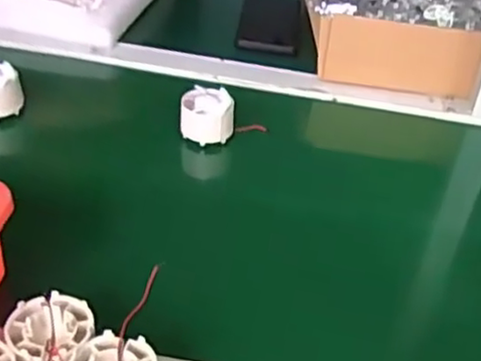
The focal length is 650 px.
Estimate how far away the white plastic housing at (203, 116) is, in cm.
64.8
